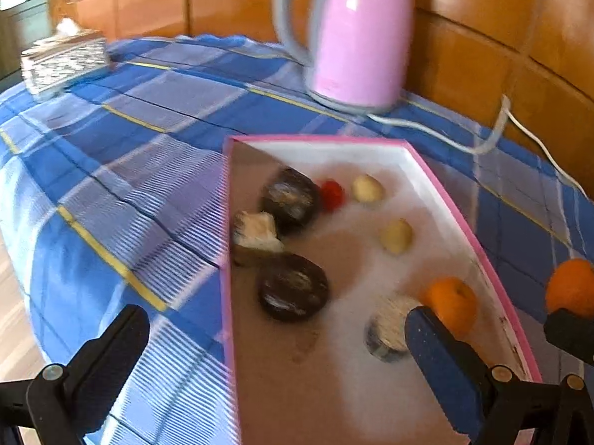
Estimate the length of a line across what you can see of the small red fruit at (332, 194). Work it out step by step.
True size ≈ 2.5 cm
Edges: (329, 179), (335, 210)
Apparent size = √((335 − 329)² + (210 − 179)²) = 32 px
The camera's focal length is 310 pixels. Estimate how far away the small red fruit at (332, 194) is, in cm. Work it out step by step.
Depth = focal length × true size / apparent size = 310 × 2.5 / 32 = 24.2 cm
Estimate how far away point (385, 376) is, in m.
0.158
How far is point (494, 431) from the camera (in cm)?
4.1
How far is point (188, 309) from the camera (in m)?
0.184
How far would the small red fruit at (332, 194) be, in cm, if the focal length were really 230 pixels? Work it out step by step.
Depth = focal length × true size / apparent size = 230 × 2.5 / 32 = 18.0 cm
